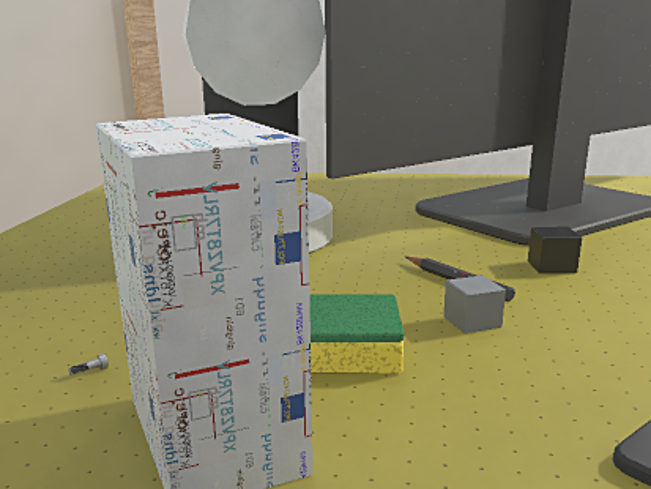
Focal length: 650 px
From the camera's point of view, how much farther is the monitor at pixel (514, 49) than the cube at pixel (554, 250)? Round it. 0.10 meters
From the camera's point of view, how much farther is pixel (380, 275) than the box at pixel (213, 298)? Round it. 0.29 meters
From the camera's point of view, how much farther is pixel (491, 213) than pixel (215, 65)? Round it. 0.15 meters
From the camera's point of view, how much farther is pixel (459, 177) than pixel (484, 201)? Round it. 0.16 meters
So how far away from us is pixel (437, 33) in this picture? Round it. 0.57 meters
distance from camera to pixel (398, 62)? Round it. 0.55 meters
What's the 3D distance the cube at pixel (554, 250) to pixel (437, 33)? Round it. 0.20 meters
How far is the monitor at pixel (514, 49) to the box at pixel (213, 298)? Round it. 0.48 meters
